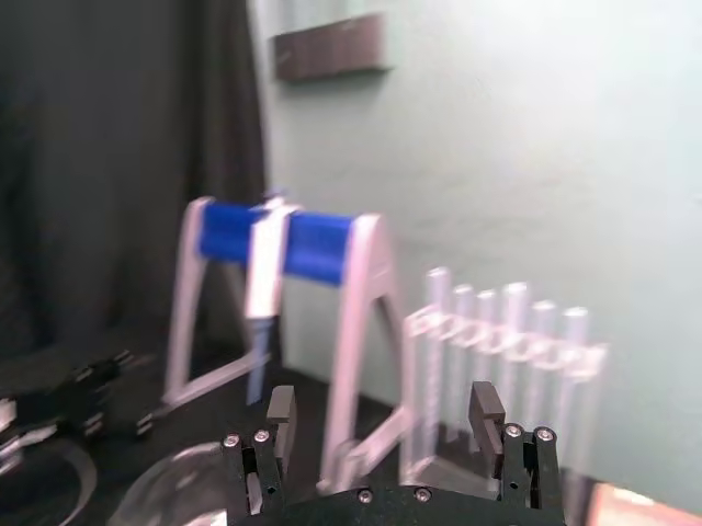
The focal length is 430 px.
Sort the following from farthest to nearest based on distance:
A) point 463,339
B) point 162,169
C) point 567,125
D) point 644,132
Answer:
point 162,169 > point 567,125 > point 644,132 > point 463,339

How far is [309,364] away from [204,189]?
1.638ft

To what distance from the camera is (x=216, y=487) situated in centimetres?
33.8

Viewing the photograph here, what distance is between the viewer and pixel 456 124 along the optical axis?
748mm

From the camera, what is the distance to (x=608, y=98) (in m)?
0.615

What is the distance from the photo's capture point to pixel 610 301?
26.53 inches

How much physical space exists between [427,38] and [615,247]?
18.26 inches

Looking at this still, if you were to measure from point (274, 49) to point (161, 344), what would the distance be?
0.627 meters

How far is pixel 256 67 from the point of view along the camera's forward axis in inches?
35.73

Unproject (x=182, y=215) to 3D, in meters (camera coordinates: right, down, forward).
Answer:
(-0.349, -0.101, 0.897)

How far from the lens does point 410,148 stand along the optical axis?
0.807 meters

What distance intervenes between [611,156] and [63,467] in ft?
2.673

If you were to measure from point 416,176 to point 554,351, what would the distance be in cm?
53.1

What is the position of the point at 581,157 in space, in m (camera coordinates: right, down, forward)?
(0.351, -0.162, 0.650)

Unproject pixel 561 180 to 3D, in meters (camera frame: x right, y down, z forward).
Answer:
(0.330, -0.131, 0.673)

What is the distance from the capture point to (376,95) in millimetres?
824

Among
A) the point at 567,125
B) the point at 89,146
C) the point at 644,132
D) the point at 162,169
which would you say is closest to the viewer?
the point at 644,132

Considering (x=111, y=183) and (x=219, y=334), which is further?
(x=219, y=334)

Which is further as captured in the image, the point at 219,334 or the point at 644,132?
the point at 219,334

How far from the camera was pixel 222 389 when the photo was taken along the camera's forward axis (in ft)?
2.080

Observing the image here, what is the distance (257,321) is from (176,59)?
2.079 feet

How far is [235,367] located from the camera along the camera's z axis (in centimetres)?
67.9

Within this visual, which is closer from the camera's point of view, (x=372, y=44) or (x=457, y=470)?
(x=457, y=470)
